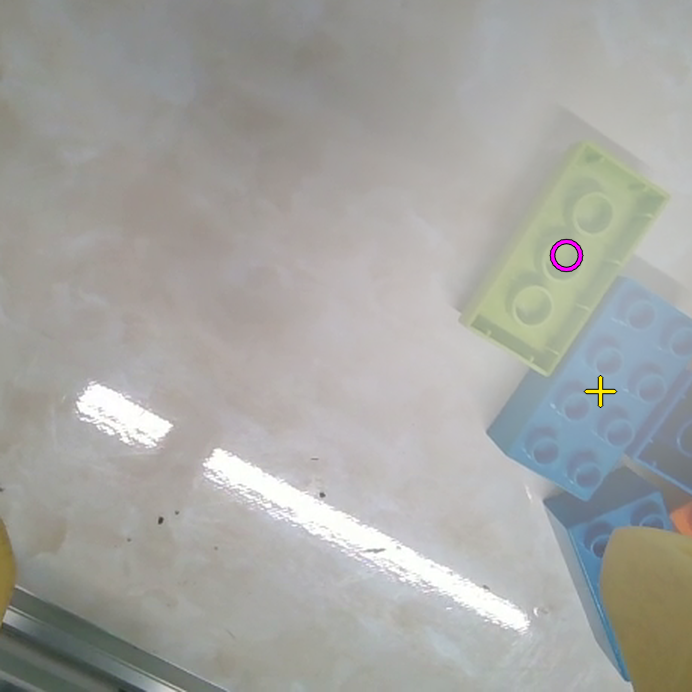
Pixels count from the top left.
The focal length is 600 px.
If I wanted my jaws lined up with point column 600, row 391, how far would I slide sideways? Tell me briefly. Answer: Around 0.088 metres to the right.
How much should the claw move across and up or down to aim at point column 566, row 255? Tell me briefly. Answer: Slide 0.077 metres to the right and 0.016 metres up.
